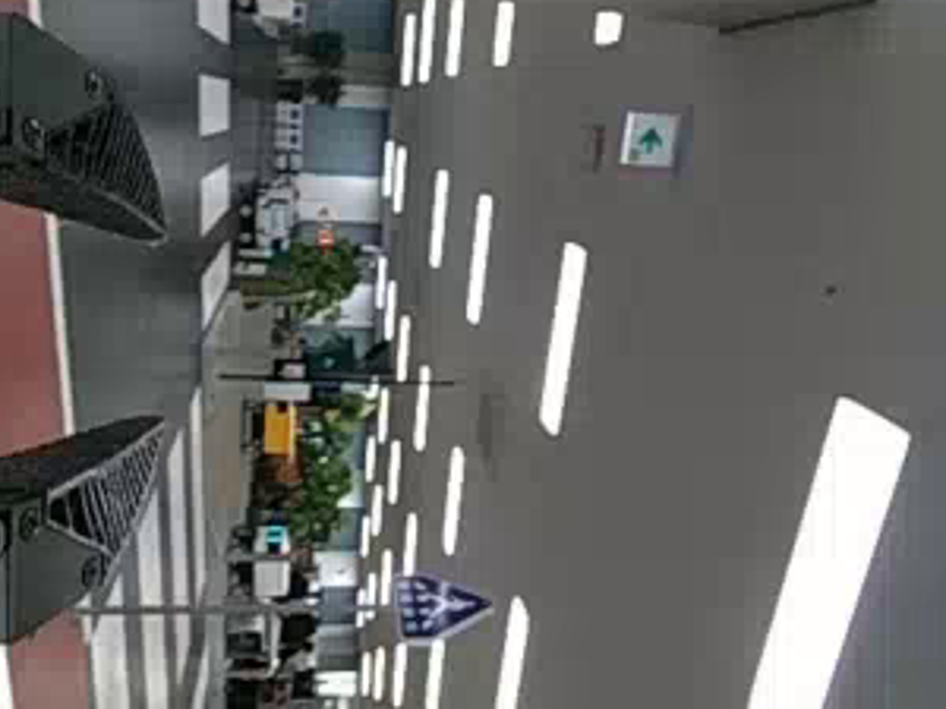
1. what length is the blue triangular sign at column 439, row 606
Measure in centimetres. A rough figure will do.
47 centimetres
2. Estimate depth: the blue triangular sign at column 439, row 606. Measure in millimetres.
3375 millimetres
